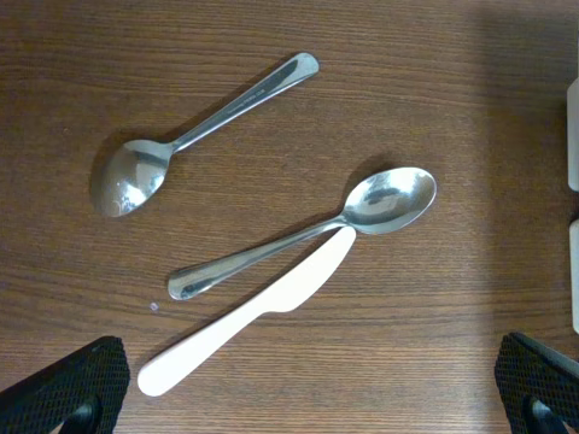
Input: L/R offset to the white knife at (249, 316) from the tips in inches? Answer in JSON. Use signs: + is right.
Output: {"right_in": -1.7}
Input: How far should I advance the hand so its fingertips are level with the white knife at (249, 316) in inches? Answer in JSON.
Output: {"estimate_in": 5.4}
